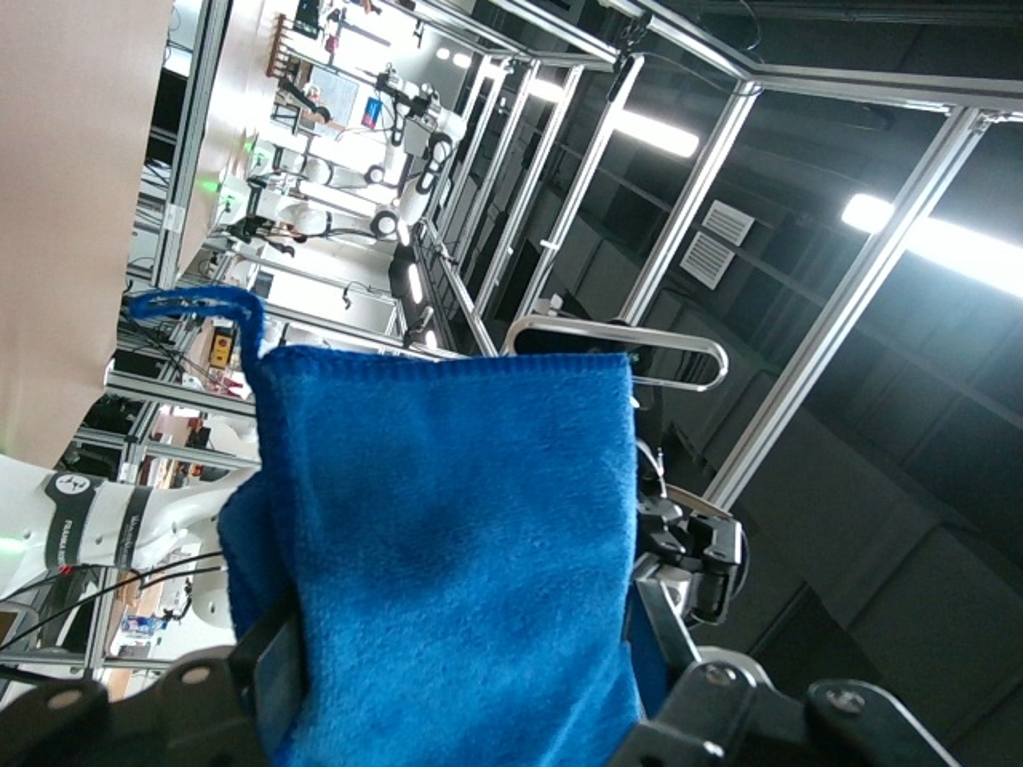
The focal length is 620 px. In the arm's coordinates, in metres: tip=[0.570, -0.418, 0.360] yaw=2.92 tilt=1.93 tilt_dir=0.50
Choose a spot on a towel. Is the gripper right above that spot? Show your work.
Towel: at (446, 544)
Going straight down, the gripper lands at: (244, 601)
Error right in the picture ≈ 0.022 m
Error up in the picture ≈ -0.012 m (as if seen from straight overhead; perspective puts the point's pixel above the landing spot)
Picture right, in the arm's axes = (cos(yaw), sin(yaw)) = (cos(2.92), sin(2.92)) = (-0.976, 0.220)
Picture up, in the arm's axes = (-sin(yaw), cos(yaw)) = (-0.220, -0.976)
Move = error right * picture right + error up * picture up = 0.022 * (-0.976, 0.220) + (-0.012) * (-0.220, -0.976) = (-0.019, 0.017) m
New position = tip + move = (0.570, -0.418) + (-0.019, 0.017) = (0.551, -0.401) m
Distance to move = sqrt((-0.019)^2 + 0.017^2) = 0.025 m
Lined up (within 0.02 m)? 0.025 >= 0.02, so no
